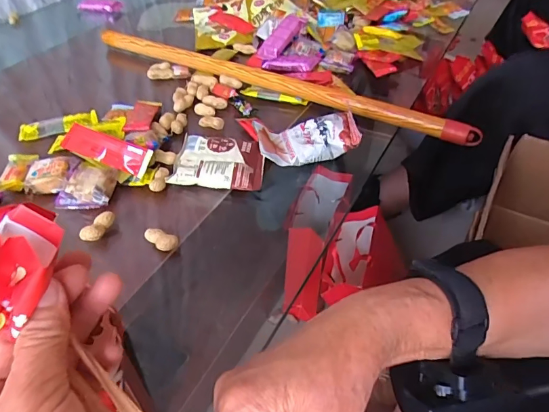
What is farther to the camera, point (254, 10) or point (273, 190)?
point (273, 190)

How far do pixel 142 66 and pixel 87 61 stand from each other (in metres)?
0.368

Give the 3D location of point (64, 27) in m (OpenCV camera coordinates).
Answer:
(-0.441, -0.374, 0.885)

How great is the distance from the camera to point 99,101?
1.082 metres

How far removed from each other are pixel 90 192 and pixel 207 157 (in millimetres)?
131

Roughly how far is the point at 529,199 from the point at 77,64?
3.184 ft

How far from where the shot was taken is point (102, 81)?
1051 millimetres

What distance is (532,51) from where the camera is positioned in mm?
671

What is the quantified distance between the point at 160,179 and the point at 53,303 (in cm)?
28.2

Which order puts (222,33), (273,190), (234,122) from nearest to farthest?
(234,122)
(222,33)
(273,190)

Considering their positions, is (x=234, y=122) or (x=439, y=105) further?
(x=439, y=105)

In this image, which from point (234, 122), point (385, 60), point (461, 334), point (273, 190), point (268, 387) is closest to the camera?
point (268, 387)

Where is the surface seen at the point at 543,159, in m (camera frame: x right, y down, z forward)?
(0.418, -0.072, 0.657)

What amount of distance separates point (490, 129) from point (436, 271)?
55.3cm

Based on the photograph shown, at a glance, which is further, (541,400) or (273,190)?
(273,190)

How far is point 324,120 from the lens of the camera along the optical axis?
50.6 centimetres

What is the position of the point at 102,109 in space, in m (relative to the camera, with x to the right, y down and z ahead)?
(-0.450, -0.253, 1.109)

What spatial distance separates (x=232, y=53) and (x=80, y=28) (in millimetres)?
445

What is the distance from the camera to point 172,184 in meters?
0.477

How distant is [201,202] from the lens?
19.08 inches

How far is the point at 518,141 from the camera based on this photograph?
2.168 feet

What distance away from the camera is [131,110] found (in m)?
0.583

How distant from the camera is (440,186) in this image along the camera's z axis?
0.835m
